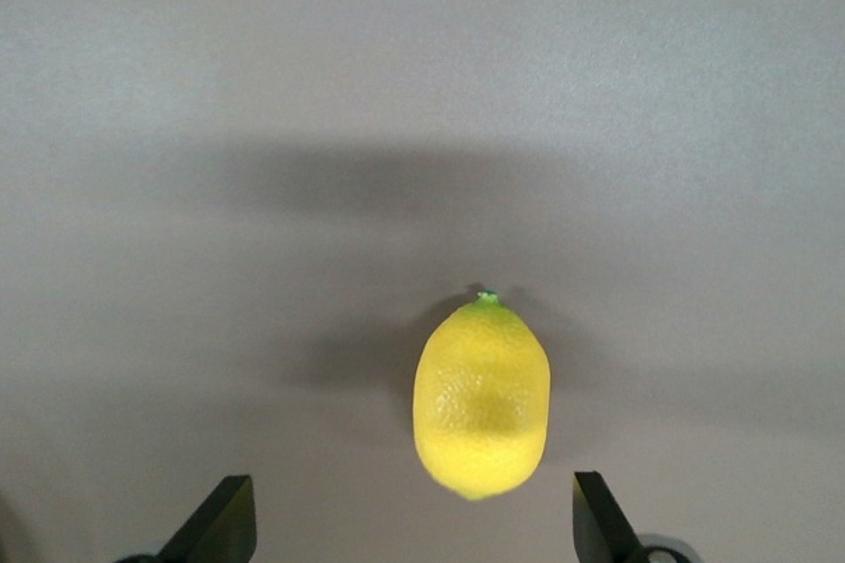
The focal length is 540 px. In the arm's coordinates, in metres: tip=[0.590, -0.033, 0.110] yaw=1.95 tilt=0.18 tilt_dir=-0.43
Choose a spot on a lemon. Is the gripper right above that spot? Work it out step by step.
Lemon: at (482, 375)
Spot straight below the gripper: (444, 384)
Error right in the picture ≈ 0.017 m
Error up in the picture ≈ 0.004 m
Picture right, in the arm's axes = (cos(yaw), sin(yaw)) = (cos(1.95), sin(1.95)) = (-0.370, 0.929)
Picture up, in the arm's axes = (-sin(yaw), cos(yaw)) = (-0.929, -0.370)
Move = error right · picture right + error up · picture up = 0.017 · (-0.370, 0.929) + 0.004 · (-0.929, -0.370) = (-0.010, 0.014) m
Target = tip + move = (0.590, -0.033) + (-0.010, 0.014) = (0.580, -0.019) m
Distance to move = √((-0.010)² + 0.014²) = 0.017 m
Lined up (within 0.02 m)? 0.017 < 0.02, so yes
